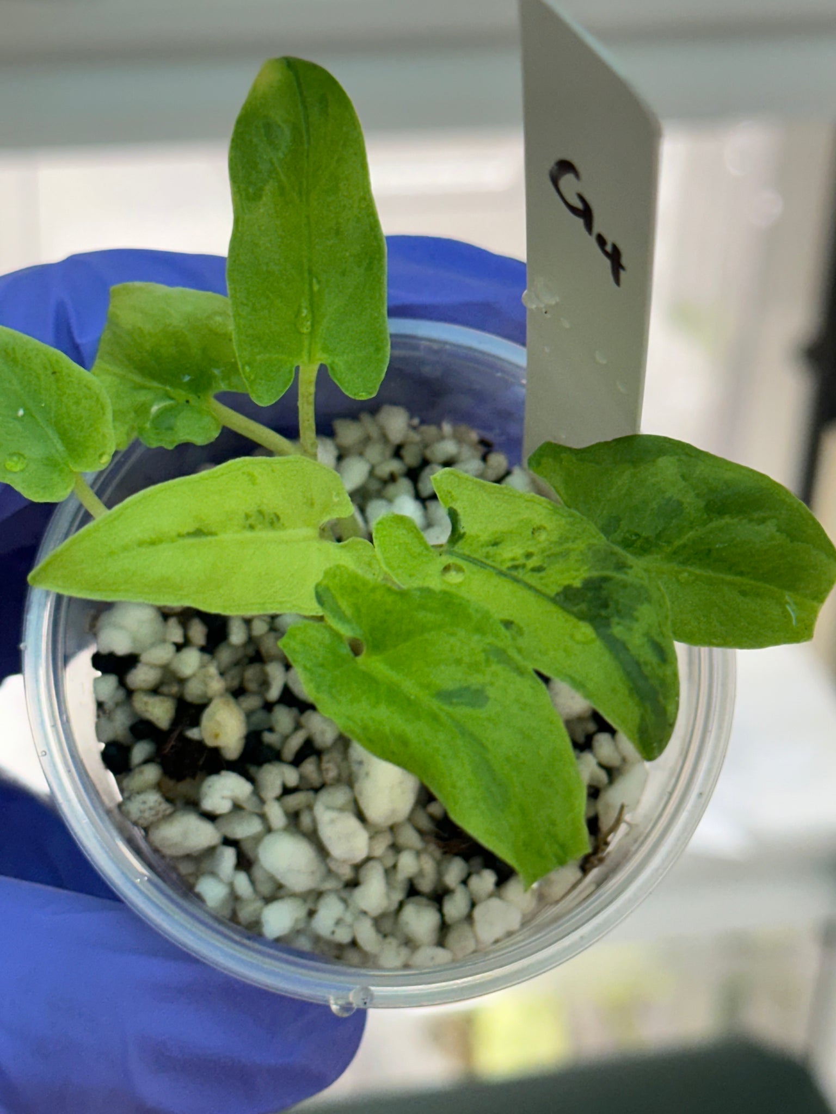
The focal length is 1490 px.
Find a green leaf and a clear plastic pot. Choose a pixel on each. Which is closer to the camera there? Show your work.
Green leaf: pixel (216, 540), depth ≈ 16.3 cm
Clear plastic pot: pixel (158, 889), depth ≈ 20.4 cm
Depths: 16.3 < 20.4
Closer to the camera: green leaf
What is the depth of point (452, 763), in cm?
15.4
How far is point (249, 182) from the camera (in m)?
0.168
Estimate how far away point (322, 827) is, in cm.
19.9
